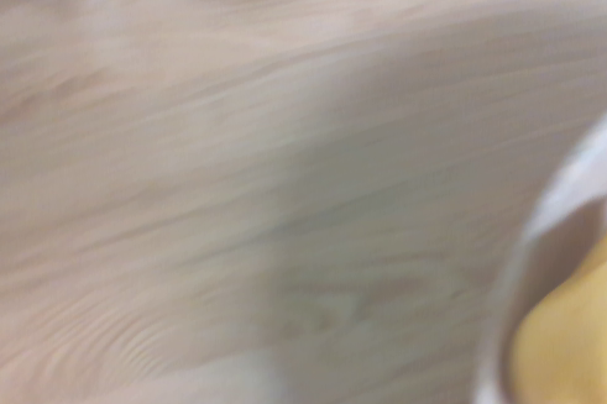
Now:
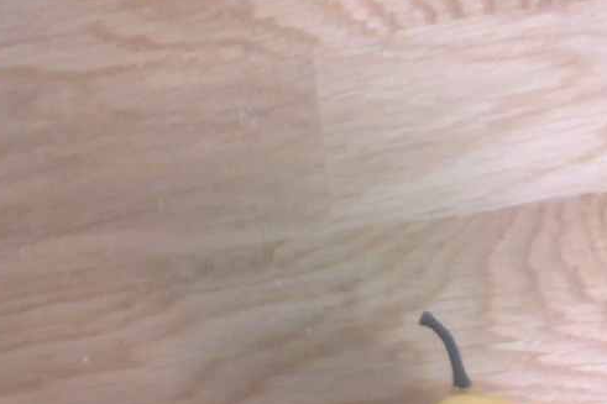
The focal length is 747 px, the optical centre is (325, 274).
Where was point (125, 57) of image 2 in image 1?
out of view
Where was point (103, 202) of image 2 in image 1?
out of view
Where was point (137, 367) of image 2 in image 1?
out of view
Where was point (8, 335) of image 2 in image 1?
out of view
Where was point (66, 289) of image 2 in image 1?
out of view
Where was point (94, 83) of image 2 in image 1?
out of view
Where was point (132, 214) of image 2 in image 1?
out of view
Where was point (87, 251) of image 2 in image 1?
out of view
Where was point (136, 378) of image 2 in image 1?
out of view
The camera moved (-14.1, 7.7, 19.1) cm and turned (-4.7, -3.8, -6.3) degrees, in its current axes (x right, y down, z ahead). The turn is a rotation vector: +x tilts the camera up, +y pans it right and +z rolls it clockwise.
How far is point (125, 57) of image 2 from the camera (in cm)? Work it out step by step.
In image 1: out of view, so can't triangulate
Depth by eye ≈ 21.1 cm
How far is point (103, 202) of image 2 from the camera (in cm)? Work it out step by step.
In image 1: out of view, so can't triangulate
Depth by eye ≈ 21.0 cm
